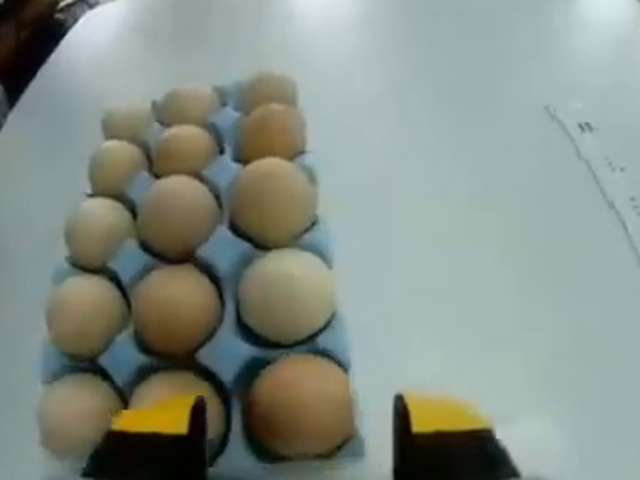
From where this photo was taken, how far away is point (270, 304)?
It's about 14.4 cm away.
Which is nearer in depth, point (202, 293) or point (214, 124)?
Point (202, 293) is nearer.
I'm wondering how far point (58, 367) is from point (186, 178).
The distance is about 11.2 cm.
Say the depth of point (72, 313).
13.4 cm.
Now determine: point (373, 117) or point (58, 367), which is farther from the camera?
Point (373, 117) is more distant.
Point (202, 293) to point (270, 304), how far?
The distance is about 2.8 cm.
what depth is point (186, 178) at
16.9 cm, roughly.
